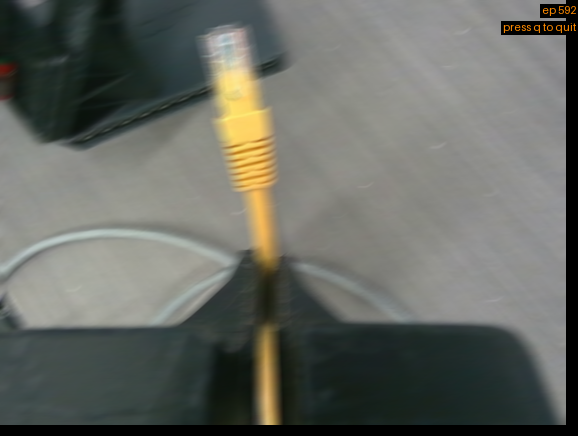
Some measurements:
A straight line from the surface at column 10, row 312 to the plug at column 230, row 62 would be 10.8in long.
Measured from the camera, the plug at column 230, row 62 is 4.0in away.
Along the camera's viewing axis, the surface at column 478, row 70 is 9.8in out.
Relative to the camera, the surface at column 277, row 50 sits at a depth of 9.4in.
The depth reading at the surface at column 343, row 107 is 10.1in.
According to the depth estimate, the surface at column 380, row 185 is 9.9in from the camera.
